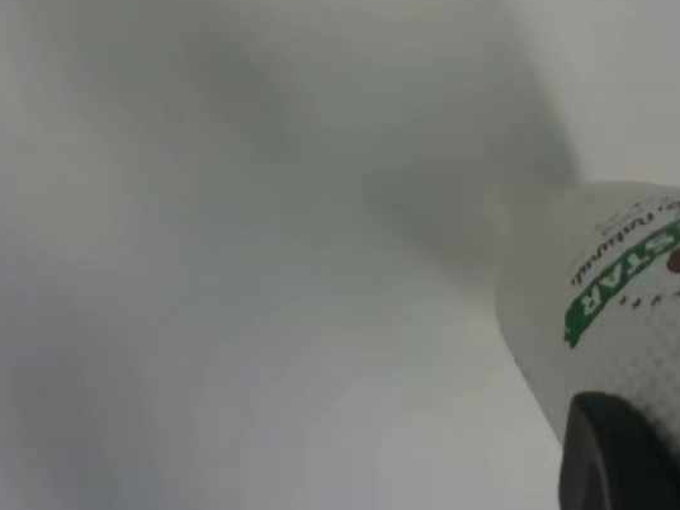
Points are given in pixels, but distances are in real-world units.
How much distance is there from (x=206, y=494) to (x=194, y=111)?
129 millimetres

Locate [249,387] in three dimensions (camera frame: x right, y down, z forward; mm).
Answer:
(-30, 45, 259)

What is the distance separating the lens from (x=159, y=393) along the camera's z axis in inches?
10.07

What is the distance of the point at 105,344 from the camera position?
25.0 cm

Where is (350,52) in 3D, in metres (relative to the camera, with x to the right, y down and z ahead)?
(0.003, -0.063, 0.242)

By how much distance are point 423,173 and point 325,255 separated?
4.1 centimetres

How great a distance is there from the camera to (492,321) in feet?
0.870

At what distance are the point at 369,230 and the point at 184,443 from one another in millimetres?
95

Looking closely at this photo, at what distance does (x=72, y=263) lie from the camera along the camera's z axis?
0.801 ft

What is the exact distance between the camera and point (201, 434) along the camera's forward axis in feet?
0.855

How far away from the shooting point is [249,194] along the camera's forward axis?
0.247 m

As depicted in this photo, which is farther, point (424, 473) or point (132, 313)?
point (424, 473)

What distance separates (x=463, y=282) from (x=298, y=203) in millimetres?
62

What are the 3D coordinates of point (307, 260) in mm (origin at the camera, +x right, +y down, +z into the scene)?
(-11, 2, 253)

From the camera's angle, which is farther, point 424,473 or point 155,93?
point 424,473

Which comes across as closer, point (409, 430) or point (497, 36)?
point (497, 36)

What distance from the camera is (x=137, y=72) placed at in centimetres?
23.6

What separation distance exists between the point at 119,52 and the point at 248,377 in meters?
0.110

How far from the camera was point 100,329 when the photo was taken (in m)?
0.249

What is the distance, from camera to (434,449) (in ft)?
0.894

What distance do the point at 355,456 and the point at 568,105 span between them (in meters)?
0.137
